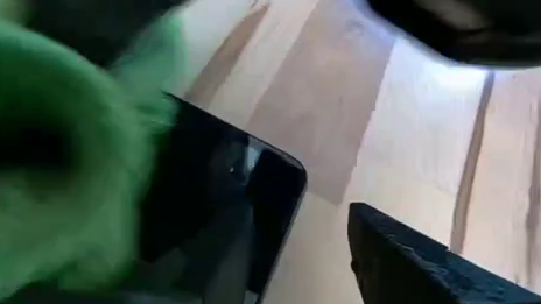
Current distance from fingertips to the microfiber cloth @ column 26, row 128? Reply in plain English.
Around 7.4 centimetres, I'd say.

